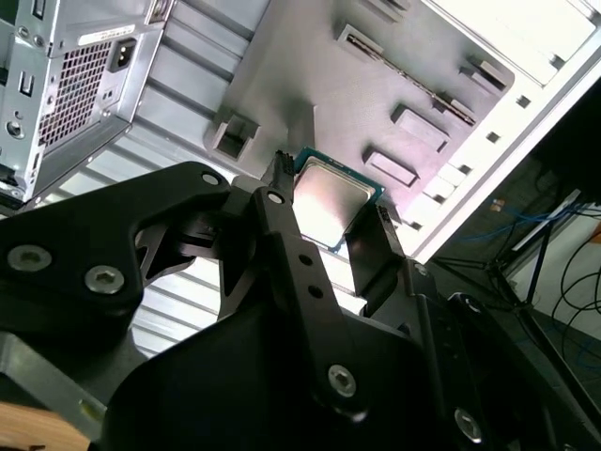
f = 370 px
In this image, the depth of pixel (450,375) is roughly 8 cm.
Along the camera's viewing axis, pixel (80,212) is 8 cm out.
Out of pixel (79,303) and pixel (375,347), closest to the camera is pixel (79,303).
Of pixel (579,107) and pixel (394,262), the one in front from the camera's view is pixel (394,262).
